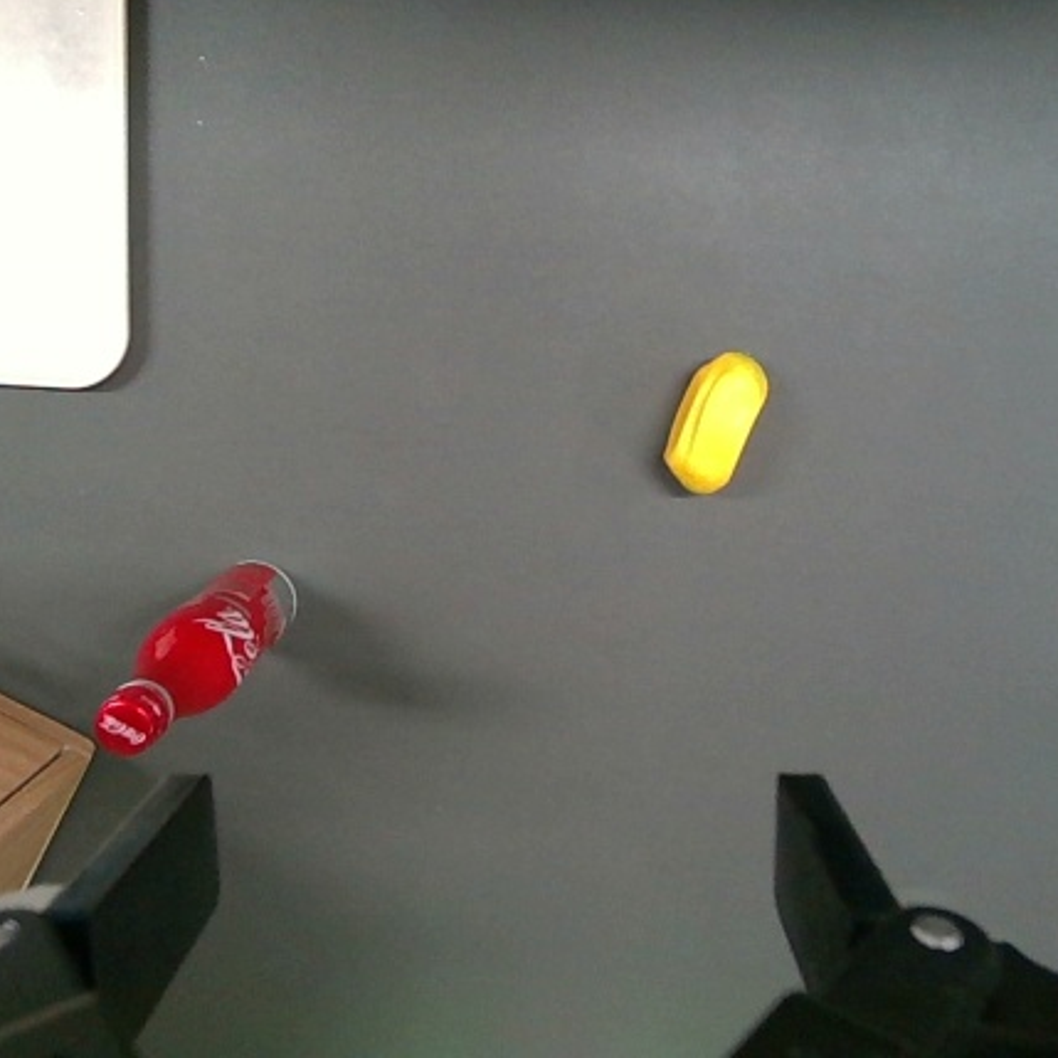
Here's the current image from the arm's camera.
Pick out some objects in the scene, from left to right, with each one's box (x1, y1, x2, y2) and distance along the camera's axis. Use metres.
- red plastic bottle: [96, 562, 296, 757], 0.470 m
- yellow toy: [663, 353, 769, 493], 0.538 m

